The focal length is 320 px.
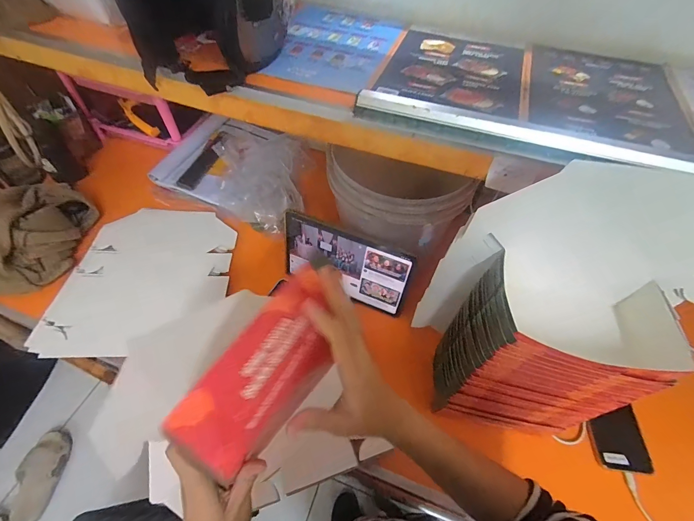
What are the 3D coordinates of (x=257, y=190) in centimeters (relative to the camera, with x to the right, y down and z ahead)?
(-18.8, -14.6, 68.1)

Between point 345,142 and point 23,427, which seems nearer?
point 345,142

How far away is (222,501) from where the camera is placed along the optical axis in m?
0.275

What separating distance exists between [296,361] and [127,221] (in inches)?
26.65

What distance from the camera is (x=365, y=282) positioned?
0.619m

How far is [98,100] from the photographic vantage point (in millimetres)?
865

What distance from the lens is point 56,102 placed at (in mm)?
806

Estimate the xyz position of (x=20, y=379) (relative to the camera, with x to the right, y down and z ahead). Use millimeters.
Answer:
(-1248, 454, 1241)

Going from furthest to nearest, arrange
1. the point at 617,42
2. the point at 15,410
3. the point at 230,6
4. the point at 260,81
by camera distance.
the point at 15,410 > the point at 617,42 > the point at 260,81 > the point at 230,6

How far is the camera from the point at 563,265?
41.5 centimetres

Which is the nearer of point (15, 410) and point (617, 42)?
point (617, 42)

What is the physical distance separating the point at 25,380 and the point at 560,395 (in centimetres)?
174.8

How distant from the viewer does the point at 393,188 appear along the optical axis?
2.732ft

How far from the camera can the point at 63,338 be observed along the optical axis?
577mm

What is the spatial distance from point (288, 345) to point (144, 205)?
87.9cm

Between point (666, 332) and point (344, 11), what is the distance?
0.753 m

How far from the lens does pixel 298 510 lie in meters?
1.108

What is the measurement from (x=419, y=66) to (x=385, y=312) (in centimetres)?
43.6

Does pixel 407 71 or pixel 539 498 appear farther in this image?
pixel 407 71

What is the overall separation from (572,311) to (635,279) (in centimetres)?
7.9

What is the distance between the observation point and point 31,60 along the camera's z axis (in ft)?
1.893

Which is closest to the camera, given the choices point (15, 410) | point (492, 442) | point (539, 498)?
point (539, 498)

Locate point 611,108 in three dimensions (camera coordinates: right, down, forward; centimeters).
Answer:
(37.6, -21.6, 46.2)
